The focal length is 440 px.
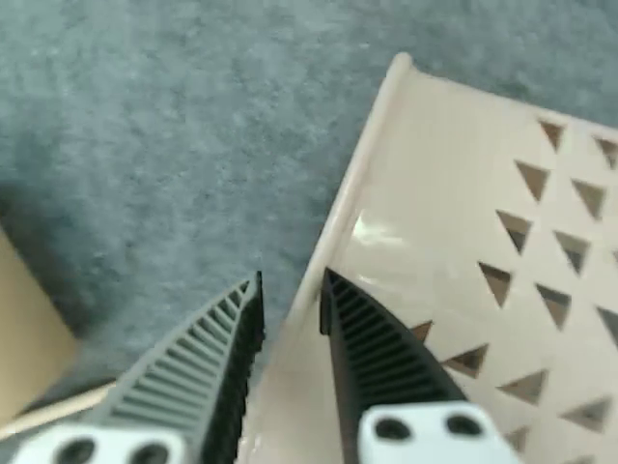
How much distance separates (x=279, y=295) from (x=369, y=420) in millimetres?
104

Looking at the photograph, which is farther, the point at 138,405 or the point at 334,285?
the point at 334,285

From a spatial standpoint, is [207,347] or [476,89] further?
[476,89]

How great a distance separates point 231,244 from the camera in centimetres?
17.3

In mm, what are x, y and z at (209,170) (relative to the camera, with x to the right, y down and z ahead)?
(-36, -23, 173)

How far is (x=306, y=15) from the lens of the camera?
0.18 metres

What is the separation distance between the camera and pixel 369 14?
7.03 inches

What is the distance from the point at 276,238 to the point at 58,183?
8.8 cm

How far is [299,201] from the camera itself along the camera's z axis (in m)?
0.18

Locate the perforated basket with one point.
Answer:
[463,193]

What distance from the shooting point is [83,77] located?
0.17 m

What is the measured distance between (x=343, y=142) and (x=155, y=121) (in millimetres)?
75

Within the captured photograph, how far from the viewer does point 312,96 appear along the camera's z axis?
0.18m

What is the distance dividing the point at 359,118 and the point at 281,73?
0.119ft

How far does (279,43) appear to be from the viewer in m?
0.17

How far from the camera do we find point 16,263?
0.14m

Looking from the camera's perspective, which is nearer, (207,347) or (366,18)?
(207,347)

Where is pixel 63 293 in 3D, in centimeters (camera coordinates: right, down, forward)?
(-9.2, 2.5, 17.2)
